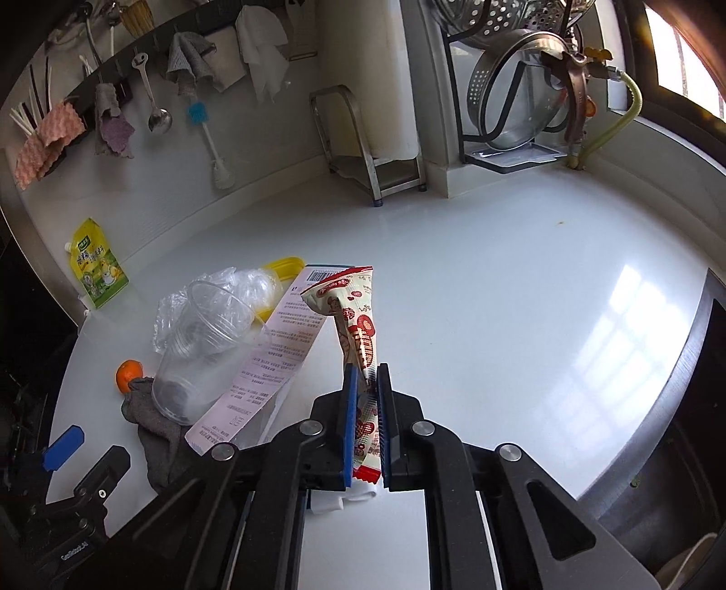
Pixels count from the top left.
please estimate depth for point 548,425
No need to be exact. 13 centimetres.
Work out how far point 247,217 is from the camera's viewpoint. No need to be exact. 44 centimetres.
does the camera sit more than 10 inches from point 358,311 No.
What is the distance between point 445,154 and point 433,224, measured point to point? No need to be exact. 10 centimetres.
